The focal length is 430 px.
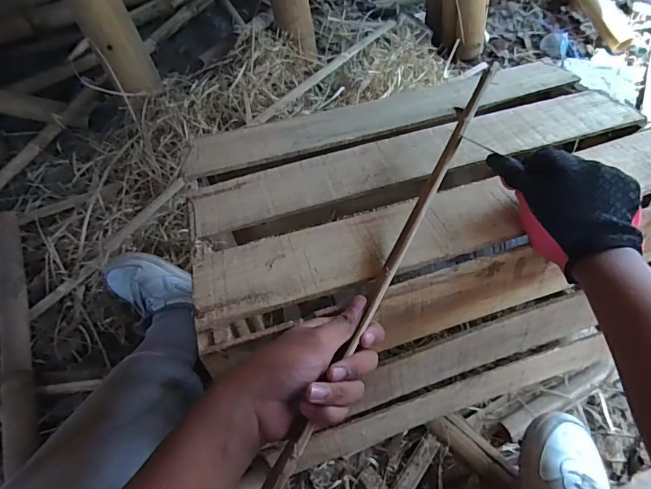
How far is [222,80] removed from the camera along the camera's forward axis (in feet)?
3.462

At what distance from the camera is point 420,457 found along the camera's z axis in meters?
0.609

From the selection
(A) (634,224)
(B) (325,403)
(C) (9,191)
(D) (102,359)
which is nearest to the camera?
(B) (325,403)

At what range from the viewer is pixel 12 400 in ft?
2.354

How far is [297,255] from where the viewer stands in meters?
0.435

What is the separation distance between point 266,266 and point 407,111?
1.058 ft

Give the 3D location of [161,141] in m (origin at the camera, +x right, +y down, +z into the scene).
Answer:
(-0.367, -0.233, 1.013)

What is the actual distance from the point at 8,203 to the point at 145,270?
594 millimetres

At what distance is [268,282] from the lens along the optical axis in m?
0.411

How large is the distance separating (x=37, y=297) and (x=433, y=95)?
0.851 metres

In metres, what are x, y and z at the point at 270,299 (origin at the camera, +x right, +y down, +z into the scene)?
(-0.048, 0.051, 0.398)

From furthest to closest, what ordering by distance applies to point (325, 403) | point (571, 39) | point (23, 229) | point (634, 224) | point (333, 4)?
point (333, 4) > point (571, 39) > point (23, 229) > point (634, 224) > point (325, 403)

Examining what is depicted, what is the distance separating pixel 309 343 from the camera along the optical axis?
12.86 inches

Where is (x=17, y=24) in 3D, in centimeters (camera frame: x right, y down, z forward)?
(-82.3, -59.5, 124.6)

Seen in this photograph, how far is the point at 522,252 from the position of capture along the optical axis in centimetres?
40.6

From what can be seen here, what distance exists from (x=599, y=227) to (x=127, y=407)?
22.58 inches

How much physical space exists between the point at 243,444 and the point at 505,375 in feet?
1.395

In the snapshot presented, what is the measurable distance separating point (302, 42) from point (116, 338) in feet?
2.769

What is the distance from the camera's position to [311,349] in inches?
12.75

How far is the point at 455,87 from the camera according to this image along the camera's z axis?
63.5cm

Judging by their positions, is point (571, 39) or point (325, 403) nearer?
point (325, 403)

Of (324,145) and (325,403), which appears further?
(324,145)

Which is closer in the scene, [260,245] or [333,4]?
[260,245]
